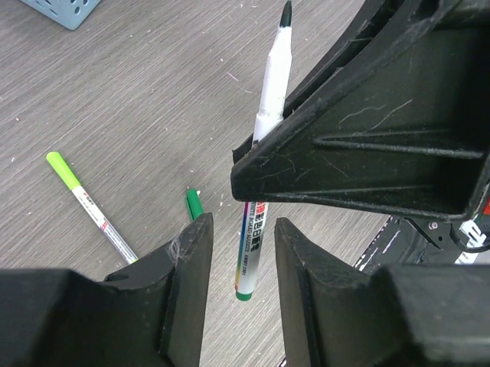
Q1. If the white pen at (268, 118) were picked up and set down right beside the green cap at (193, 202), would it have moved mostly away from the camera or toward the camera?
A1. away from the camera

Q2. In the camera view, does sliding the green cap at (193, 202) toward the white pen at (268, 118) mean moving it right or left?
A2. right

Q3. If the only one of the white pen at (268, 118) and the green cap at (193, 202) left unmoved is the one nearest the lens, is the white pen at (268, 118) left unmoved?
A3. yes

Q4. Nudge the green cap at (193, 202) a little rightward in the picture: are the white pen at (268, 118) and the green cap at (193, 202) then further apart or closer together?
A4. closer together

